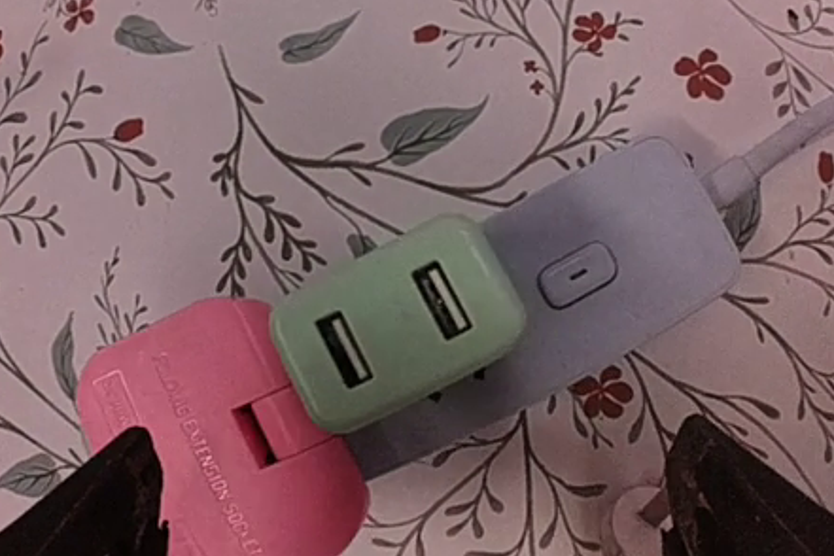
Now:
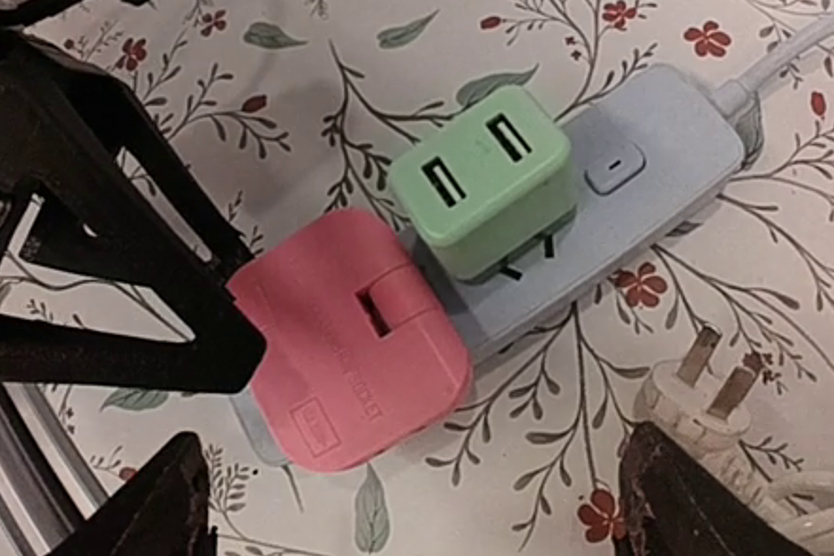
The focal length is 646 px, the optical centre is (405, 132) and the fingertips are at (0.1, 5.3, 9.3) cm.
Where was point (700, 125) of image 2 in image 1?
[690, 228]
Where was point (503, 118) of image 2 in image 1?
[437, 266]
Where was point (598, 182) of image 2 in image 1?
[555, 294]
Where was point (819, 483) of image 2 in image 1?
out of view
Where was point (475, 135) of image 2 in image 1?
[395, 288]
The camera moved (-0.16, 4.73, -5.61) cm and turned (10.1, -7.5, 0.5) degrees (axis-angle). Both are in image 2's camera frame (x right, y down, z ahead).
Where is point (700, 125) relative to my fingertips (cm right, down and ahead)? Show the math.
Same point in image 1: (690, 228)
Lens distortion: significant, but it mostly cancels in the depth
Without the rotation = (690, 228) rotated by (-10.1, 7.5, -0.5) degrees = (816, 357)
Disparity in y = 357 - 125 = 232 px
Pixels from centre = 357 - 132 = 225 px
Depth = (focal length * move down - pixels from centre * move ahead) / disparity = (646 * 4.73 - 225 * (-5.61)) / 232 = (3055.58 - (-1262.25)) / 232 = 4317.83 / 232 = 18.6 cm
Right of the camera: about 9.2 cm
Down from the camera: about -0.2 cm
From the fingertips = (right, down, depth) - fingertips = (9.2, -0.2, 18.6) - (0.1, 5.3, 9.3) = (9.1, -5.5, 9.3) cm
Between the fingers? no
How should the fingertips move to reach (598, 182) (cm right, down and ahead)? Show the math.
Same point in image 1: (555, 294)
Lens distortion: small
Without the rotation = (555, 294) rotated by (-10.1, 7.5, -0.5) degrees = (663, 430)
Disparity in y = 430 - 182 = 248 px
Pixels from centre = 430 - 132 = 298 px
Depth = (focal length * move down - pixels from centre * move ahead) / disparity = (646 * 4.73 - 298 * (-5.61)) / 248 = (3055.58 - (-1671.78)) / 248 = 4727.36 / 248 = 19.1 cm
Right of the camera: about 5.9 cm
Down from the camera: about 1.5 cm
From the fingertips = (right, down, depth) - fingertips = (5.9, 1.5, 19.1) - (0.1, 5.3, 9.3) = (5.8, -3.8, 9.8) cm
Between the fingers? no
